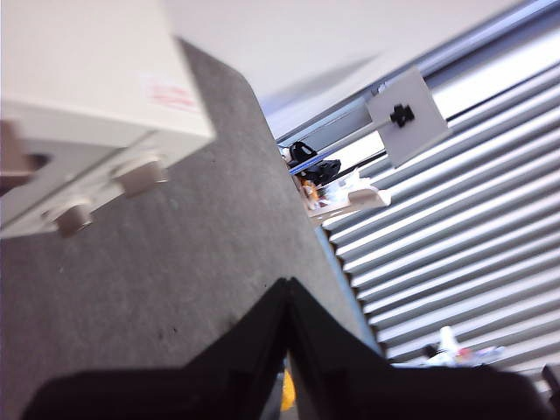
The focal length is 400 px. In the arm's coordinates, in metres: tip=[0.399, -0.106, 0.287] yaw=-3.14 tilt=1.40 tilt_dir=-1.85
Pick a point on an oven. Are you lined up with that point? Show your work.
Oven: at (88, 79)
Going straight down, the gripper lands: left of the image
Error right in the image: about -0.077 m, after correcting for the viewing angle (in raw pixels, the point is right of the landing spot)
Error up in the image: about 0.110 m
Image right, in the arm's axes = (cos(yaw), sin(yaw)) = (cos(-3.14), sin(-3.14)) = (-1.000, -0.002)
Image up, in the arm's axes = (-sin(yaw), cos(yaw)) = (0.002, -1.000)
Move = error right * image right + error up * image up = -0.077 * (-1.000, -0.002) + 0.110 * (0.002, -1.000) = (0.077, -0.110) m
Target = tip + move = (0.399, -0.106) + (0.077, -0.110) = (0.476, -0.216) m
Distance to move = sqrt(0.077^2 + (-0.110)^2) = 0.134 m
Lined up (within 0.02 m)? 0.134 >= 0.02, so no
